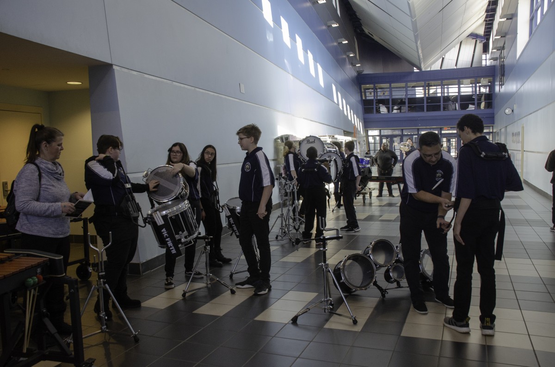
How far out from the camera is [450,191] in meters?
4.08

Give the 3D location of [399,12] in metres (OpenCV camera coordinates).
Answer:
(5.23, -7.31, 18.92)

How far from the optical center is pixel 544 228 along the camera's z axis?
8.12 metres

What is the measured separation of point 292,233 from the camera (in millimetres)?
8625

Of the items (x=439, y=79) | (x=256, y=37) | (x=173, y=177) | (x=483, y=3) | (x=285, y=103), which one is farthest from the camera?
(x=439, y=79)

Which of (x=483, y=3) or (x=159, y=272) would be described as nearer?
(x=159, y=272)

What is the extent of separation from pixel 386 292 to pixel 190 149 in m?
4.27

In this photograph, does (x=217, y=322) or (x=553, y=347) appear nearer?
(x=553, y=347)

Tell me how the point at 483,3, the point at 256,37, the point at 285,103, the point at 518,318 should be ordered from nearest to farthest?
the point at 518,318
the point at 256,37
the point at 285,103
the point at 483,3

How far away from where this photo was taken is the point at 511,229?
8.23 meters

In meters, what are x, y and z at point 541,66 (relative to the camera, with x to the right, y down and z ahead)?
(7.71, -3.40, 12.90)

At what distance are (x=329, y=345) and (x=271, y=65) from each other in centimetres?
973

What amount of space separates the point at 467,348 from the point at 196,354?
207 cm

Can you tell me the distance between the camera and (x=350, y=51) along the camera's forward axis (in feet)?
95.3

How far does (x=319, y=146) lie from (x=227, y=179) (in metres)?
2.39

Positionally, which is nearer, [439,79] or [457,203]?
[457,203]

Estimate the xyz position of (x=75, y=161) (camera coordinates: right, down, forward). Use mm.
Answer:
(-3239, -359, 7082)

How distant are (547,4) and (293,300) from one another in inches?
491

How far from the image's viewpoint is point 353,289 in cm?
459

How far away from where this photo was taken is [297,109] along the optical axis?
581 inches

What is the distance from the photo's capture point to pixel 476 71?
32781mm

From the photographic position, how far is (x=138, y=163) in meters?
6.13

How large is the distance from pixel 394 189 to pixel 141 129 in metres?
13.9
